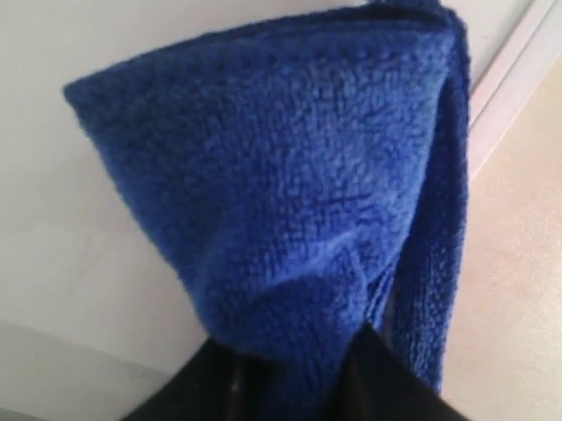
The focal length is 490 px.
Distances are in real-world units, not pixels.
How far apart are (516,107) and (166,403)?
0.423ft

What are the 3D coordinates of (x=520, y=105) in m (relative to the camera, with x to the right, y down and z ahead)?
(0.072, -0.031, 0.146)

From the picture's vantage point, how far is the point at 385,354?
8.3cm

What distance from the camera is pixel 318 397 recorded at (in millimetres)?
89

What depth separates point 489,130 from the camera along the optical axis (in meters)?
0.149

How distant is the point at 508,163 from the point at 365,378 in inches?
4.09

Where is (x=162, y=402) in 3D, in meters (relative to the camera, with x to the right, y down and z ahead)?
(-0.016, 0.027, 0.070)

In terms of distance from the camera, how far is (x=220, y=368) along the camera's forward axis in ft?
0.267

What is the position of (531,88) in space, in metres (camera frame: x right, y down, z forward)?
(0.074, -0.036, 0.144)

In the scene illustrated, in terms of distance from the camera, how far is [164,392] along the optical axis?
0.239 feet

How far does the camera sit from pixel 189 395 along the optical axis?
0.237 feet

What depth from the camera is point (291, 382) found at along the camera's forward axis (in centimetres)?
8.8

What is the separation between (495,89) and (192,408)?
0.407 feet

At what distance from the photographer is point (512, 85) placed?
144 millimetres

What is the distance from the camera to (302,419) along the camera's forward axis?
90 mm
